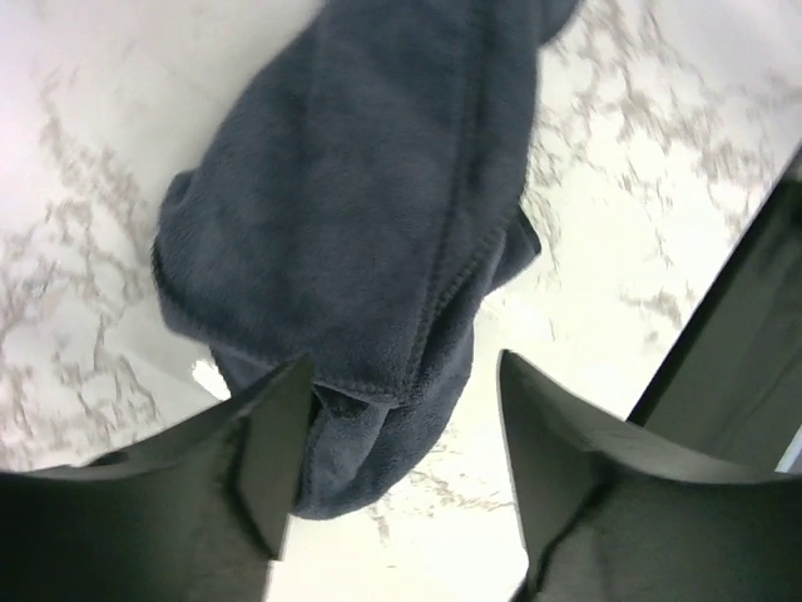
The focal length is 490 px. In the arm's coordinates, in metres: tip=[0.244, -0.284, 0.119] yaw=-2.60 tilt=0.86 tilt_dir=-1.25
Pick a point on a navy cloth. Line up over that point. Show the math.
Navy cloth: at (346, 222)
Going straight down, the gripper lands at: (373, 343)
Offset right in the image ≈ -0.010 m
Offset up in the image ≈ 0.049 m
Image right, in the arm's axes = (cos(yaw), sin(yaw)) = (cos(-2.60), sin(-2.60)) = (-0.857, -0.516)
Image up, in the arm's axes = (-sin(yaw), cos(yaw)) = (0.516, -0.857)
Move = offset right × image right + offset up × image up = -0.010 × (-0.857, -0.516) + 0.049 × (0.516, -0.857) = (0.034, -0.037) m
New position = tip + move = (0.244, -0.284) + (0.034, -0.037) = (0.278, -0.321) m
Distance to move = √(0.034² + (-0.037)²) = 0.050 m
Already lined up (within 0.02 m)? 0.050 ≥ 0.02, so no
